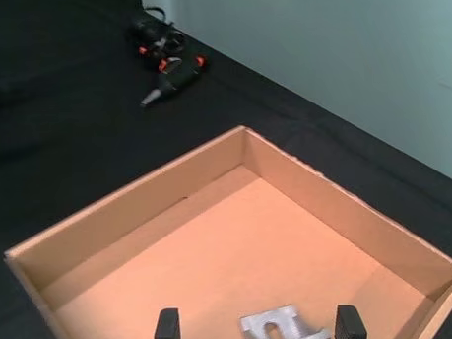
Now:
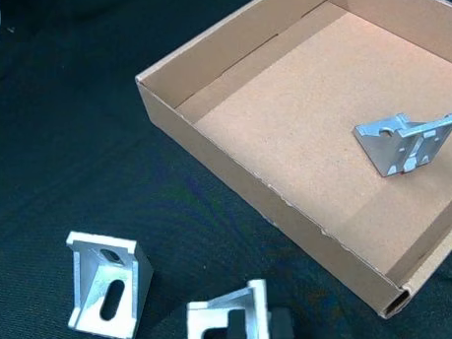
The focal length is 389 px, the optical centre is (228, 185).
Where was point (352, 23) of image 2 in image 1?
[261, 190]
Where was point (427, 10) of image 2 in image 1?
[326, 192]
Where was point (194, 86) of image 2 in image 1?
[84, 253]
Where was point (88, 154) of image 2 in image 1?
out of view
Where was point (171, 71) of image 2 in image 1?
[53, 243]
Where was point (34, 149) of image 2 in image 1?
out of view
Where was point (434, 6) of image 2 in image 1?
[332, 191]
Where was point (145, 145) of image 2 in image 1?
[14, 320]
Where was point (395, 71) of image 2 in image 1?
[295, 249]
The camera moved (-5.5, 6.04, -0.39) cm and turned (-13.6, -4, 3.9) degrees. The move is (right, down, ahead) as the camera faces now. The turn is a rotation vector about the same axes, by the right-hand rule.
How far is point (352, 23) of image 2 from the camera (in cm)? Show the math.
Match in image 1: (261, 190)
Lens distortion: small
Without the rotation = (261, 190) rotated by (13.6, 4, -3.9) degrees = (287, 93)
Disparity in y = 93 - 23 = 70 px
Pixels from centre = 93 - 185 = -92 px
Depth = (focal length * move down - pixels from centre * move ahead) / disparity = (389 * 6.04 - (-92) * (-0.39)) / 70 = (2349.56 - 35.88) / 70 = 2313.68 / 70 = 33.1 cm
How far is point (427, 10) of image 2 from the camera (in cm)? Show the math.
Match in image 1: (326, 192)
Lens distortion: small
Without the rotation = (326, 192) rotated by (13.6, 4, -3.9) degrees = (356, 89)
Disparity in y = 89 - 10 = 79 px
Pixels from centre = 89 - 185 = -96 px
Depth = (focal length * move down - pixels from centre * move ahead) / disparity = (389 * 6.04 - (-96) * (-0.39)) / 79 = (2349.56 - 37.44) / 79 = 2312.12 / 79 = 29.3 cm
